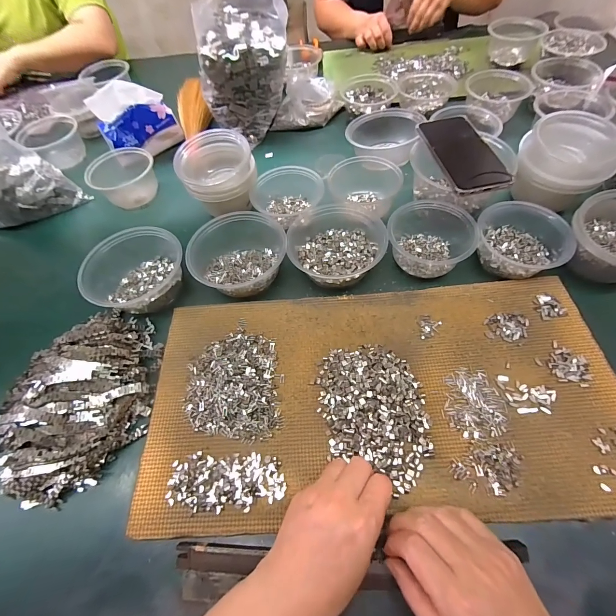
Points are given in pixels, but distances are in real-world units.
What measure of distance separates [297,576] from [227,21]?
0.765 metres

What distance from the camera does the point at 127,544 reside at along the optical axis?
0.306 metres

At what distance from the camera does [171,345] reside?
409mm

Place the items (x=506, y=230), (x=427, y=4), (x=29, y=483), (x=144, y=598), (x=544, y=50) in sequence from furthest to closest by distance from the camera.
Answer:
(x=427, y=4)
(x=544, y=50)
(x=506, y=230)
(x=29, y=483)
(x=144, y=598)

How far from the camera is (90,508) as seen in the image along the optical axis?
325 millimetres

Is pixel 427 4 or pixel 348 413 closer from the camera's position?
pixel 348 413

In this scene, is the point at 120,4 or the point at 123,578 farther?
the point at 120,4

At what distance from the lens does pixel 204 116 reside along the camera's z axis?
65.3 cm

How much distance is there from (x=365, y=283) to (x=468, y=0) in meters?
0.819

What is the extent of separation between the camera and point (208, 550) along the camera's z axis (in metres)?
0.286

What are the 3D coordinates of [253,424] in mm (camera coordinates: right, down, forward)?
(-60, 128, 344)

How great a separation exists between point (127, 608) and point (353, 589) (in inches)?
8.41

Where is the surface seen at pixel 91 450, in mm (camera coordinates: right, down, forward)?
(-232, 153, 335)

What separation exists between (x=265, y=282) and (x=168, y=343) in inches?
5.98

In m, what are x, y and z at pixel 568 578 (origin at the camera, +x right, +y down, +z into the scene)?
(0.226, 0.233, 0.269)

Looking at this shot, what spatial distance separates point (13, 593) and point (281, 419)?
287 mm

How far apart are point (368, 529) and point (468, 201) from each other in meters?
0.456

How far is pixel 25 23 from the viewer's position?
30.80 inches

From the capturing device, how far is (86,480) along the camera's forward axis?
330mm

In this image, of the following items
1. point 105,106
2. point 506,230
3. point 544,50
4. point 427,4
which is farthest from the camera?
point 427,4

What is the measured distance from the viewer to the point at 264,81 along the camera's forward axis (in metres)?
0.581

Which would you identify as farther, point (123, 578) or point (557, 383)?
point (557, 383)

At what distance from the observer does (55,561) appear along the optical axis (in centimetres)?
30.5
